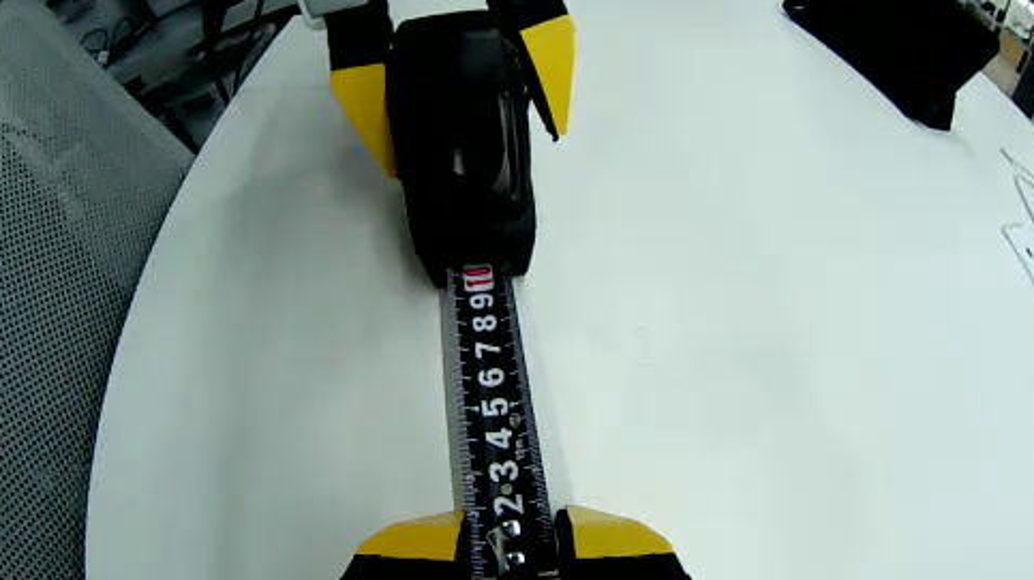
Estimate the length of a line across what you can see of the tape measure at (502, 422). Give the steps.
Real size ≈ 2.5 cm
Edges: (452, 431), (534, 417)
Apparent size = √((534 − 452)² + (431 − 417)²) = 83 px
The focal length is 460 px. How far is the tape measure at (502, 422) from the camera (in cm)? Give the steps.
Distance = focal length × real size ÷ apparent size = 460 × 2.5 ÷ 83 = 13.9 cm
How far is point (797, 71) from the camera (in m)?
0.277
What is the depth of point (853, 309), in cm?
15.5
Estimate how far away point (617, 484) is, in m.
0.128
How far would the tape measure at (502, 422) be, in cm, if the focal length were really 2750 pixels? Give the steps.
Distance = focal length × real size ÷ apparent size = 2750 × 2.5 ÷ 83 = 82.8 cm
